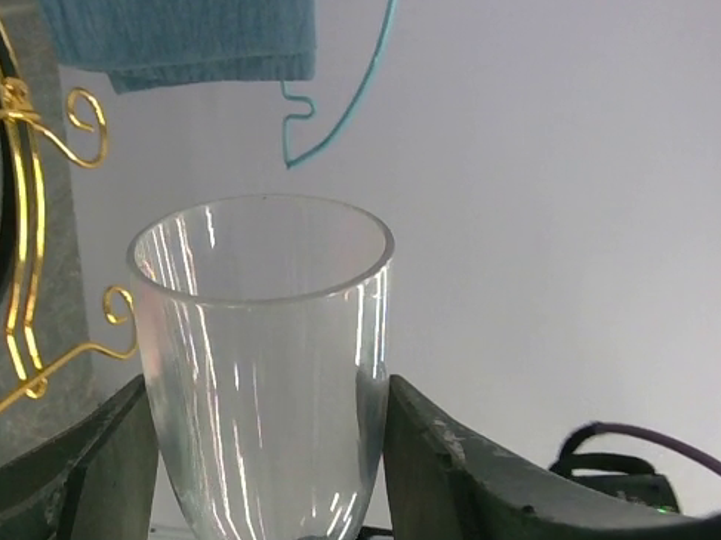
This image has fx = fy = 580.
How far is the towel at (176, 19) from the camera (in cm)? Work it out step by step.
Actual size ≈ 23.0 cm
Opposite edges: (46, 19), (314, 19)
Size in pixels = 314 - 46 = 268 px
Depth = focal length · actual size / size in pixels = 580 · 23.0 / 268 = 49.8 cm
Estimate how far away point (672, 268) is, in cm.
75.5
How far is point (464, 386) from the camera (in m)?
0.835
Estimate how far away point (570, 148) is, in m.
0.745
